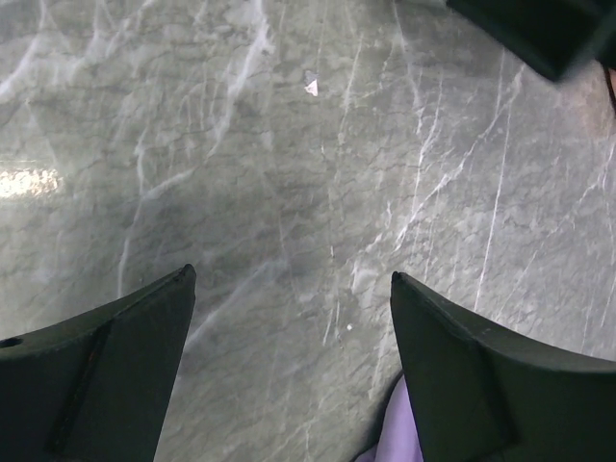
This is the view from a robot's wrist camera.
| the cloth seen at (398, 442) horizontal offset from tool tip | 7 cm to the right. |
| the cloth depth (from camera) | 26 cm. |
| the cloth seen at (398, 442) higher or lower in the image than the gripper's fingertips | Lower. |
